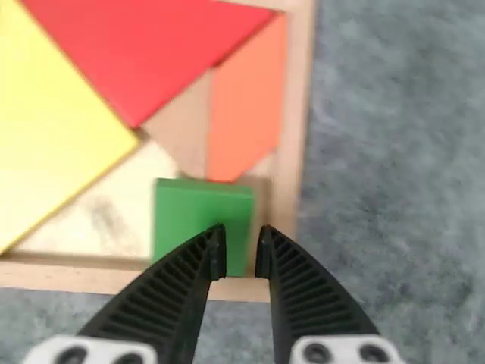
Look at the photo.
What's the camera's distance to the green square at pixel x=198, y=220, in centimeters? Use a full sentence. Seen from the camera, the green square at pixel x=198, y=220 lies at a depth of 13.2cm.
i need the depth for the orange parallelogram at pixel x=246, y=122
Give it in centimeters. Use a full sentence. Along the camera's viewing axis, the orange parallelogram at pixel x=246, y=122 is 13.7cm out.
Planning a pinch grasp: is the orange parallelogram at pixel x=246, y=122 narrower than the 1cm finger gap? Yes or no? no
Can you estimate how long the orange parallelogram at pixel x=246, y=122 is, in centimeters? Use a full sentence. The longest visible dimension of the orange parallelogram at pixel x=246, y=122 is 5.4cm.
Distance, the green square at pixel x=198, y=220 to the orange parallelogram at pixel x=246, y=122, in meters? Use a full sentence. Between the green square at pixel x=198, y=220 and the orange parallelogram at pixel x=246, y=122, the distance is 0.043m.
